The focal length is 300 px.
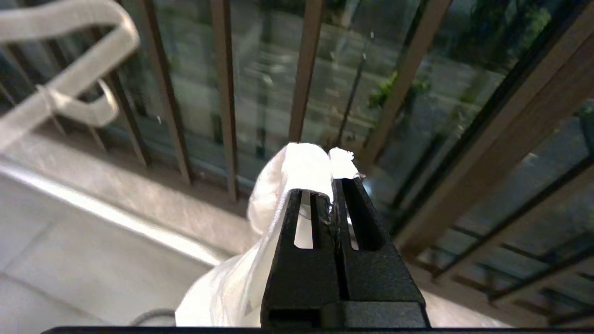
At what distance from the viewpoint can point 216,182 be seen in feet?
2.55

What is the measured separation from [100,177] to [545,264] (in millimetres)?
1029

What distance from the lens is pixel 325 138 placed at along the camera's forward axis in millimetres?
523

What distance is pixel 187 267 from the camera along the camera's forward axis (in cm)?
96.3

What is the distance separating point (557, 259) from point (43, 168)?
1190mm

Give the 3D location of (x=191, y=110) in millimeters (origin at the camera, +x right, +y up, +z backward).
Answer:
(-208, 111, -591)

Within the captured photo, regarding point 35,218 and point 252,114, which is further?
point 35,218

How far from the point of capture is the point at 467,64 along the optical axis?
1.153 feet

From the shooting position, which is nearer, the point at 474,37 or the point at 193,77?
the point at 474,37

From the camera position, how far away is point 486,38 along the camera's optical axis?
0.33m

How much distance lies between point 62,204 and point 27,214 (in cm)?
10.3

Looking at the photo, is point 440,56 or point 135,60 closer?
point 440,56

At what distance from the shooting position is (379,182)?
1.852 ft

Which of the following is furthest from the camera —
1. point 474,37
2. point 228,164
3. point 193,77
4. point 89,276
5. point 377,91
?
point 89,276

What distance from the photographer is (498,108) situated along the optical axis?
37.1cm

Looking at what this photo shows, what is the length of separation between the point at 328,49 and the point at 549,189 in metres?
0.37

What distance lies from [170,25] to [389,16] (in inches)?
12.63

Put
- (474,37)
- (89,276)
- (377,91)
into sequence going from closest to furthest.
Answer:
(474,37), (377,91), (89,276)

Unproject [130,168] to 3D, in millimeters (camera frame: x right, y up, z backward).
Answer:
(-445, -2, -800)

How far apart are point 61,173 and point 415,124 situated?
90.0cm

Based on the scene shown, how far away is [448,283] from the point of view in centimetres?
67.1

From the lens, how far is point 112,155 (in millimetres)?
802

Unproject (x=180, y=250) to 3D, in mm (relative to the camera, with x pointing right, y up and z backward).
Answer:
(-362, -253, -924)
